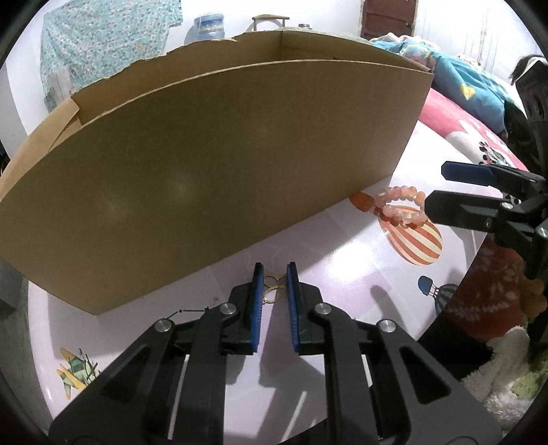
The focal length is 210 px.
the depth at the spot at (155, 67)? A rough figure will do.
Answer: ~17 centimeters.
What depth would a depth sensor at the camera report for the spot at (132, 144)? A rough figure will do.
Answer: ~5 centimeters.
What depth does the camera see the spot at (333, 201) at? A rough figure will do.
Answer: ~16 centimeters.
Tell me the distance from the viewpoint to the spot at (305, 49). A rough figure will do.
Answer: ~20 centimeters.
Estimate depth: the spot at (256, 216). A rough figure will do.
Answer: ~12 centimeters.
